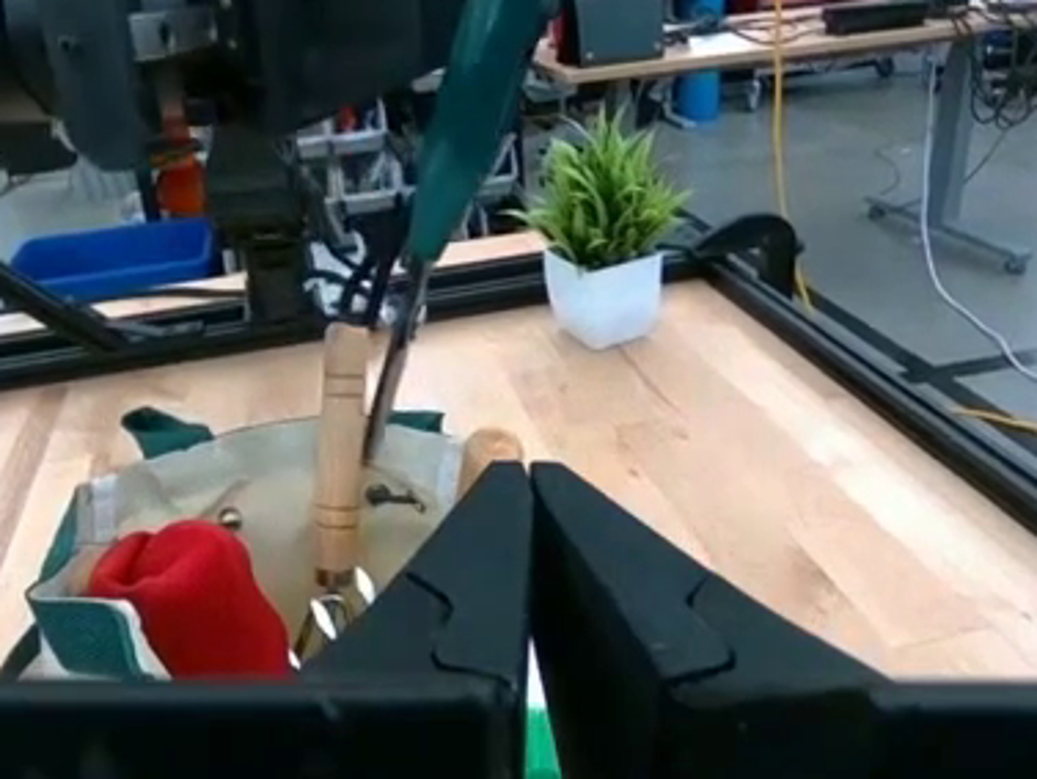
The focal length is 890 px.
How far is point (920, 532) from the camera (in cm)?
45.7
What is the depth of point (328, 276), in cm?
74.5
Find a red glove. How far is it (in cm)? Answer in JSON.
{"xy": [174, 571], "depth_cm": 27.4}
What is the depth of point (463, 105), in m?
0.220
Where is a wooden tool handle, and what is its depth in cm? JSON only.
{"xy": [347, 339], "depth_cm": 33.6}
